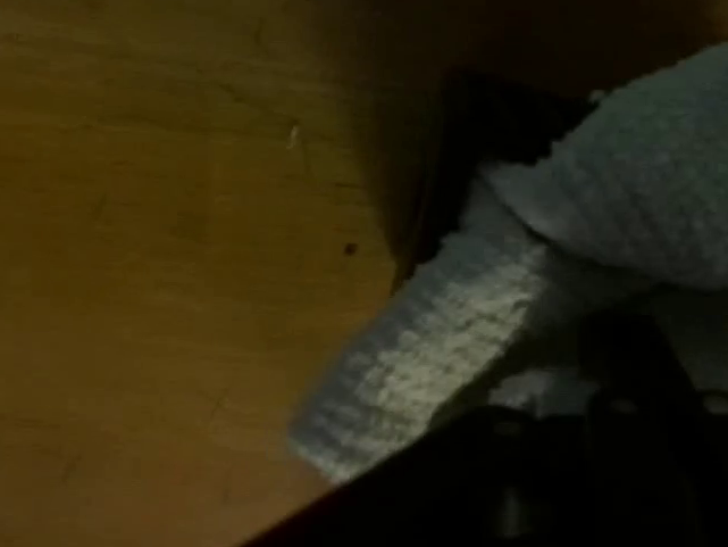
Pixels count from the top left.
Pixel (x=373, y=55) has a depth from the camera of 29 cm.
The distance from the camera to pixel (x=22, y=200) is 32 cm.
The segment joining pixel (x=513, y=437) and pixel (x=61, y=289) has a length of 25 cm.
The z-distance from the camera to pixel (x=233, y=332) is 33 cm.
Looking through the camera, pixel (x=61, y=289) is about 33 cm away.
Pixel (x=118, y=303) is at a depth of 33 cm.
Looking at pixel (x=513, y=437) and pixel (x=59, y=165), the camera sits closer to pixel (x=513, y=437).
